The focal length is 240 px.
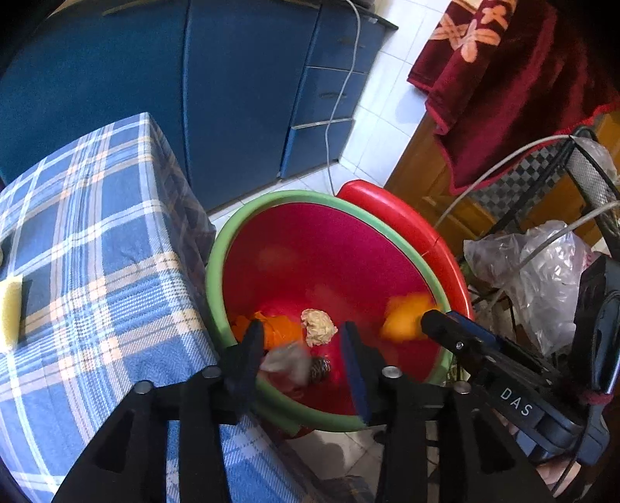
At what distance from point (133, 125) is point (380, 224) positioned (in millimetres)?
324

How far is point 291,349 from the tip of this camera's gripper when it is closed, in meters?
0.24

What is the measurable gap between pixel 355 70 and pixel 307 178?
0.54 metres

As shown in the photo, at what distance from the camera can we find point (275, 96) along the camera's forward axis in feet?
1.92

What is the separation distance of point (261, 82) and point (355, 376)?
704 mm

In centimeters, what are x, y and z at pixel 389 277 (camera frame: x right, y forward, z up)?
(11.4, 30.8, -1.8)

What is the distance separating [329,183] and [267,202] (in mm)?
909

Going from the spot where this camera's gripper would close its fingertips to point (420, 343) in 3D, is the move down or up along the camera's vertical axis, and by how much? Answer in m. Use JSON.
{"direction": "down", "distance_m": 0.055}

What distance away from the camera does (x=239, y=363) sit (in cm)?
8.3

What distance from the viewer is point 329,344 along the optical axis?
408mm

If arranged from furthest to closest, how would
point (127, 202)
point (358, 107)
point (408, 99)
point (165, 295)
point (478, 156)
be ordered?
point (358, 107)
point (408, 99)
point (478, 156)
point (127, 202)
point (165, 295)

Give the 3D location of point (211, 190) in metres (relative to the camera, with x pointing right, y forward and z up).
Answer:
(-0.305, 0.717, 0.243)

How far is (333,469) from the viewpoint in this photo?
0.43m

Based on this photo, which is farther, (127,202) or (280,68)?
(280,68)

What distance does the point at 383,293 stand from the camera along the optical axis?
32.3cm

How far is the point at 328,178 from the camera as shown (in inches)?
42.76

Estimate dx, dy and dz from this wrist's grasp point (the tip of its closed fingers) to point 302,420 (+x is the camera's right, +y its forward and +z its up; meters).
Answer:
(-0.001, 0.006, -0.070)

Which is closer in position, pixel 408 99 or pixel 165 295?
pixel 165 295

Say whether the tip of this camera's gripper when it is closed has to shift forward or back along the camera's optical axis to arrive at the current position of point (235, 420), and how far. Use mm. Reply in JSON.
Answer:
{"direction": "back", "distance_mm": 67}

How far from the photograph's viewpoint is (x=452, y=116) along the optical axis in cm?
43.1

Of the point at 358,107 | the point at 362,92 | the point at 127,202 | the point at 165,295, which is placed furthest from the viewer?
the point at 358,107

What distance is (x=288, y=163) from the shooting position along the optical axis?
89.6cm

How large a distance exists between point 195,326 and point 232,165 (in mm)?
716

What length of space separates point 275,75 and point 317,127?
0.34 m

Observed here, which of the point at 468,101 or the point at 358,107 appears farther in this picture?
the point at 358,107

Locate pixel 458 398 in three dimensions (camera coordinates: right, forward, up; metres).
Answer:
(0.052, 0.058, -0.045)

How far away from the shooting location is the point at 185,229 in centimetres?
29.7
